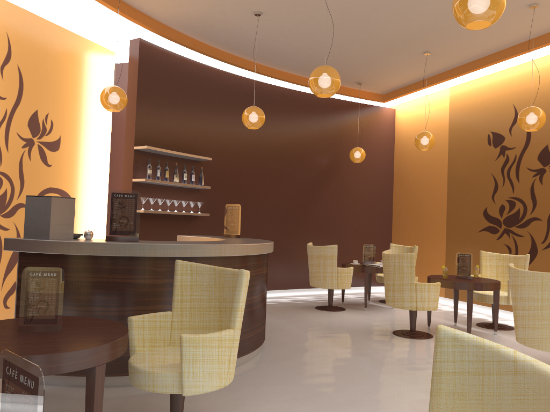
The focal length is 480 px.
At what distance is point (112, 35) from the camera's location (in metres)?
6.75

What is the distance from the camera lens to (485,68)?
7.55m

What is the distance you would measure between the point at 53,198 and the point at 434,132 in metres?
7.12

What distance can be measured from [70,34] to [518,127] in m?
6.63

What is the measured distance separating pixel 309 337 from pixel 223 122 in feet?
13.0

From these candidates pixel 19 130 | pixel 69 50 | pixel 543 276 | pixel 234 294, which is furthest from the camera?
pixel 69 50

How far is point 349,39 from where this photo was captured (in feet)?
22.7

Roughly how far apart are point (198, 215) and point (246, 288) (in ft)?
14.9

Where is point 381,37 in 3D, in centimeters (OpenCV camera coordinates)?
(151, -240, 679)

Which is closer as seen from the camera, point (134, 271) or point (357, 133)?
point (134, 271)

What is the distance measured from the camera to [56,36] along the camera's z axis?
6253mm

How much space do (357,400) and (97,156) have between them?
515cm

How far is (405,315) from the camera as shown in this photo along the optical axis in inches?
281

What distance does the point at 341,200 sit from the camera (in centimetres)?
937

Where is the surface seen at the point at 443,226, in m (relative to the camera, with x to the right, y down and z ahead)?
(3.03, 0.36, 8.56)

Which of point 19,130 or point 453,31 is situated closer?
point 19,130

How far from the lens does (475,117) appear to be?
26.4 ft

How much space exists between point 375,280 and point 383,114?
3.43m

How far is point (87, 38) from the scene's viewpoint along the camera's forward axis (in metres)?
6.93

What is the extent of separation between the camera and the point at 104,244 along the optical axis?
3.57 meters

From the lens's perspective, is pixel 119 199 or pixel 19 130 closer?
pixel 119 199

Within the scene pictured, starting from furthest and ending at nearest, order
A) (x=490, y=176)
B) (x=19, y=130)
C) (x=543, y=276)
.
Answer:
1. (x=490, y=176)
2. (x=19, y=130)
3. (x=543, y=276)

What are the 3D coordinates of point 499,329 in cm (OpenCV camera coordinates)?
(297, 163, 629)
